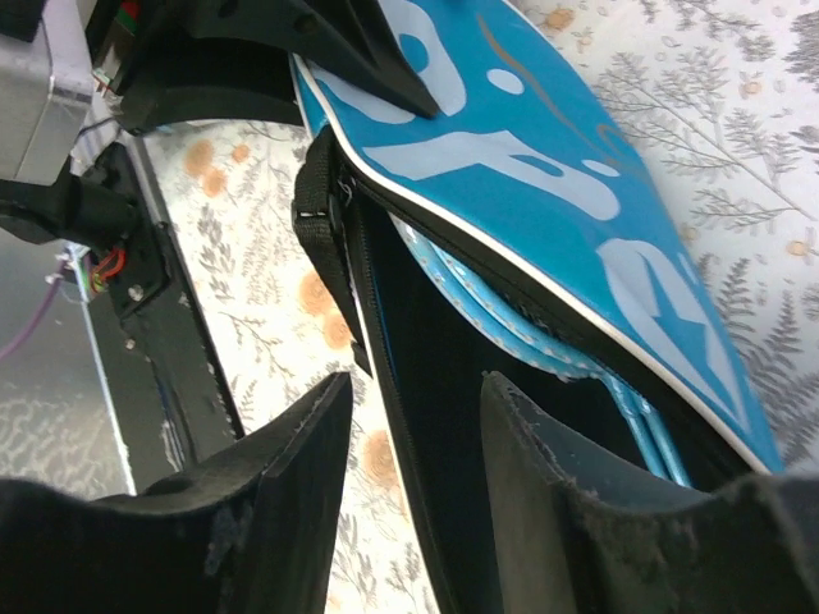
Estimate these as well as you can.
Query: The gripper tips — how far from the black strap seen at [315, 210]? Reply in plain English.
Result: I estimate 3.3 inches.
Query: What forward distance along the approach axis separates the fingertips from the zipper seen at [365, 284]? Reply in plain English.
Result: Approx. 2.4 inches.
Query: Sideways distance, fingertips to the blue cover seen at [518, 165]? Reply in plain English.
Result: It's 1.7 inches to the right.
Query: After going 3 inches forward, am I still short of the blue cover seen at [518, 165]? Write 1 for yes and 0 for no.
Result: 1
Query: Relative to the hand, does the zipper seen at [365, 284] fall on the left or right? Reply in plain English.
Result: Left, as far as I can tell.
